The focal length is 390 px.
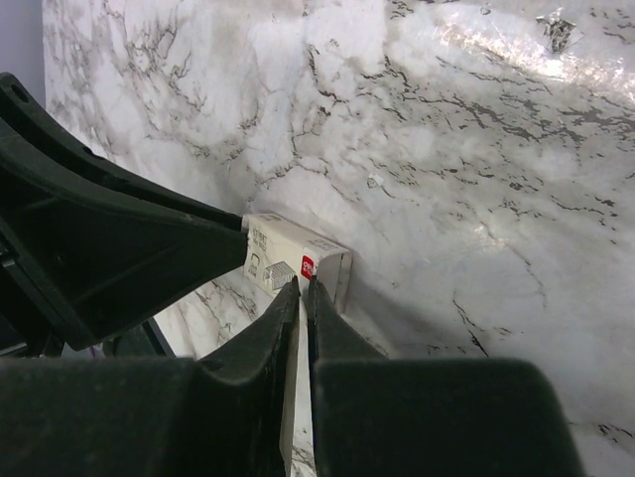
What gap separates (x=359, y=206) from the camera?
0.150m

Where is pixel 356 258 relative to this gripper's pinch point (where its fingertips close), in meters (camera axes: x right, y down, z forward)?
(0.020, -0.012, 0.005)

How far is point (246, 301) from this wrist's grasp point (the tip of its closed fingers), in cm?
8.0

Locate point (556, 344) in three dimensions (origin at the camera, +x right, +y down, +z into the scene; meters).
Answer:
(0.064, 0.028, 0.105)

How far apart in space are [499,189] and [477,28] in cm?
4.6

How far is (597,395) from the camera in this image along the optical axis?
0.326 feet

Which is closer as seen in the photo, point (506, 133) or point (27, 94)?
point (506, 133)

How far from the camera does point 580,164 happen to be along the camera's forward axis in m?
0.096

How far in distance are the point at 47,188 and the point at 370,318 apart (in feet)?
0.406

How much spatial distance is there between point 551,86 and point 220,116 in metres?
0.165

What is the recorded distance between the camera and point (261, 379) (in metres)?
0.069

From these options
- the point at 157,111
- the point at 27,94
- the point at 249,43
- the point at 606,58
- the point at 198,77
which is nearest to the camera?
the point at 606,58

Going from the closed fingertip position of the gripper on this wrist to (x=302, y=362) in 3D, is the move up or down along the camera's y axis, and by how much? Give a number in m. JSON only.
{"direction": "down", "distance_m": 0.039}

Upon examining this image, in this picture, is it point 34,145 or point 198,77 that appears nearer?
point 34,145

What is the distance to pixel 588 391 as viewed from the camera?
0.330ft

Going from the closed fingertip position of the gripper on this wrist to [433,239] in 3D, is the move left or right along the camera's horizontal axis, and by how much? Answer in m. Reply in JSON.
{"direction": "right", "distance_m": 0.043}

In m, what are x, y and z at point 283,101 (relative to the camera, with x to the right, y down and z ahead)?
(-0.017, -0.062, 0.174)

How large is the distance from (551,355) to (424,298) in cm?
4.1

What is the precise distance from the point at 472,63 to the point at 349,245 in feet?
0.251

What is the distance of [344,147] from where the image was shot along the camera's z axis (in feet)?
0.497

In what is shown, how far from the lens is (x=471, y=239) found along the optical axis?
4.68 inches

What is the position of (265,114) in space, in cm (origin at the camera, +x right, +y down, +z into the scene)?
(-2.6, -6.0, 18.5)

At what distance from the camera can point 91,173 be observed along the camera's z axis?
0.160 m

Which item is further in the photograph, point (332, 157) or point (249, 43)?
point (249, 43)

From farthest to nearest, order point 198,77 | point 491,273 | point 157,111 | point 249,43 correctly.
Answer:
1. point 157,111
2. point 198,77
3. point 249,43
4. point 491,273

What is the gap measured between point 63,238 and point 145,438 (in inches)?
5.56

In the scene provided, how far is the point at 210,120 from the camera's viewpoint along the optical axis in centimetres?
22.2
